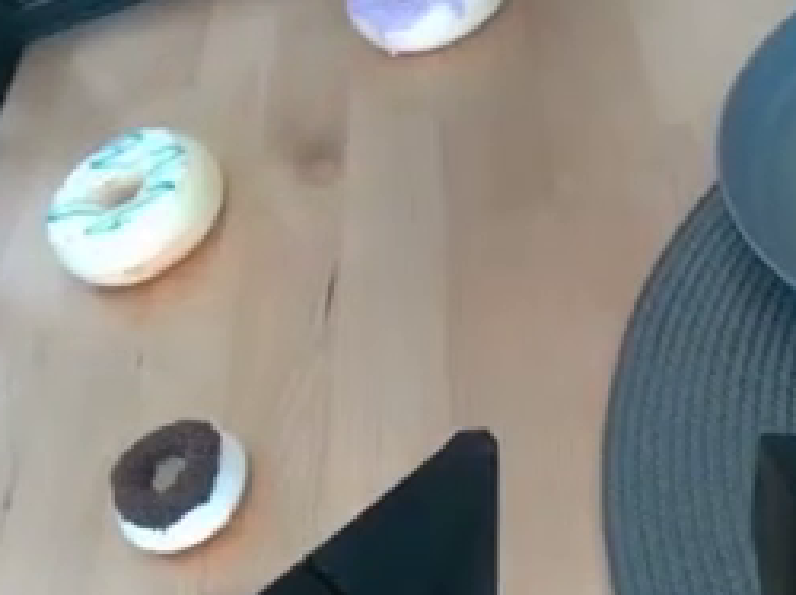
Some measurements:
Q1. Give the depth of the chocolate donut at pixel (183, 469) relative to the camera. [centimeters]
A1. It's roughly 37 cm from the lens.

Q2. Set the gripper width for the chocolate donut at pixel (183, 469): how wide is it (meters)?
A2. Around 0.05 m, I'd say.

